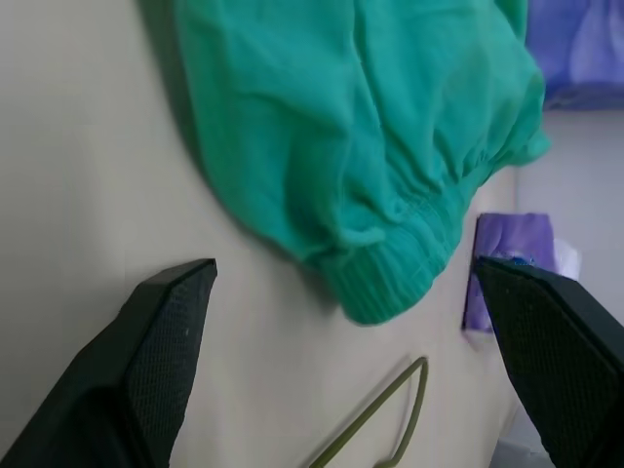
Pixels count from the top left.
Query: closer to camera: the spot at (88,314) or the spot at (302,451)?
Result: spot at (88,314)
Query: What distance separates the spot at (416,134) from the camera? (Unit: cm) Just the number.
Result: 12.6
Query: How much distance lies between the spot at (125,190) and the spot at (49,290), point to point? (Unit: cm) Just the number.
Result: 2.5
